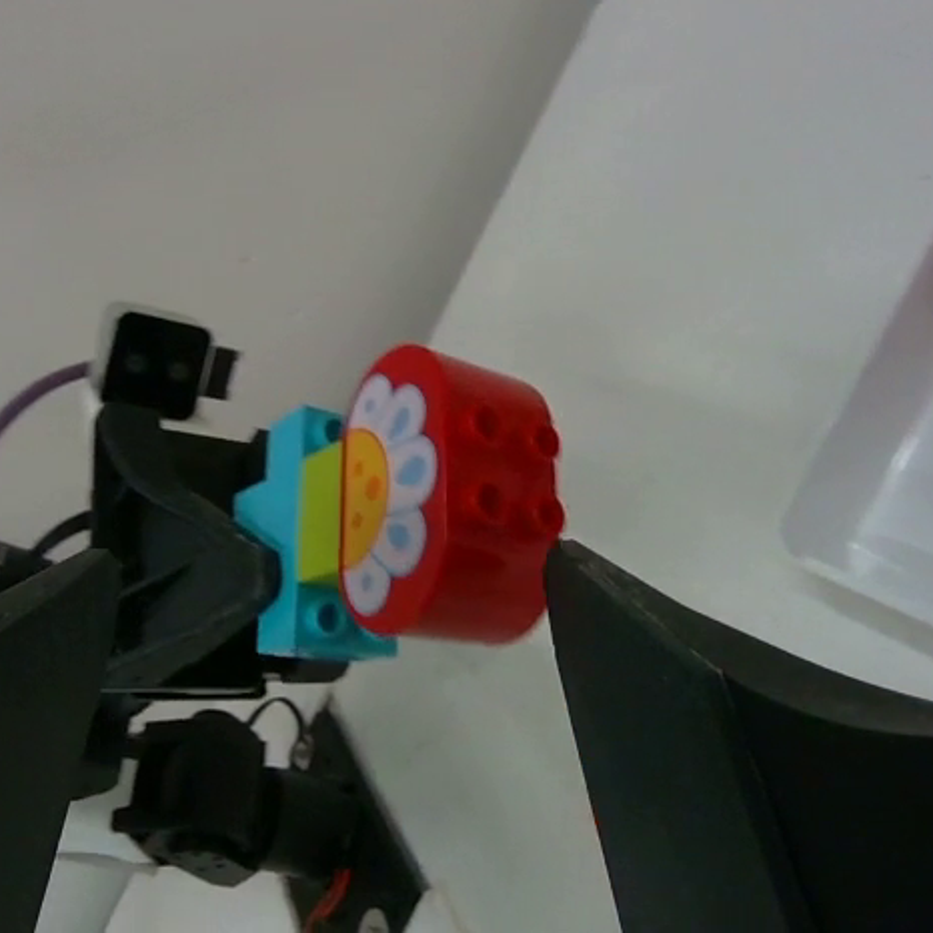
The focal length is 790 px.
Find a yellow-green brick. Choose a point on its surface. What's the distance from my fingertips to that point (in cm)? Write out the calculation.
Where the fingertips would meet: pixel (330, 560), depth: about 14.9 cm
Yellow-green brick: pixel (321, 471), depth: about 19.3 cm
Forward = object depth - fingertip depth = 19.3 - 14.9 = 4.4 cm
Right of the fingertips: about -0.4 cm
Down from the fingertips: about -1.6 cm
Distance = sqrt(forward^2 + right^2 + down^2) = sqrt(4.4^2 + (-0.4)^2 + (-1.6)^2) = 4.7 cm
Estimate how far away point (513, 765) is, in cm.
42.6
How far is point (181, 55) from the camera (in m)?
0.640
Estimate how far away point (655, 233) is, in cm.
49.8
